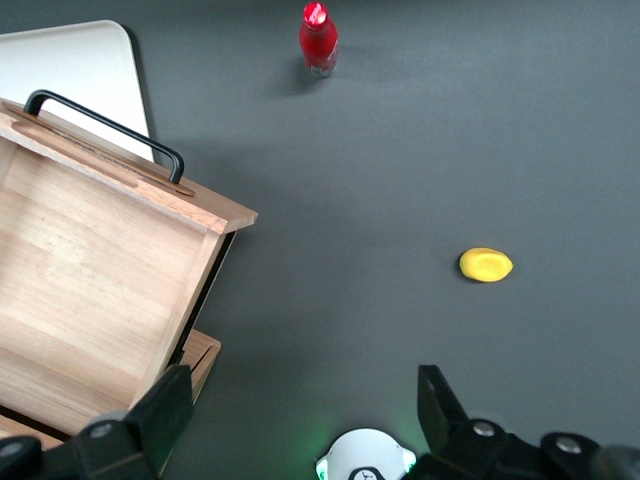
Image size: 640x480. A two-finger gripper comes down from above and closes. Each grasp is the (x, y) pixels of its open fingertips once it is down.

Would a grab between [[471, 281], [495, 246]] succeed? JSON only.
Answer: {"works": true}

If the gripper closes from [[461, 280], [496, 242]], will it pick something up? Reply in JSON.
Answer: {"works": true}

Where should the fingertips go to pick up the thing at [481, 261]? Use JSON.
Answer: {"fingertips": [[480, 288], [486, 236]]}

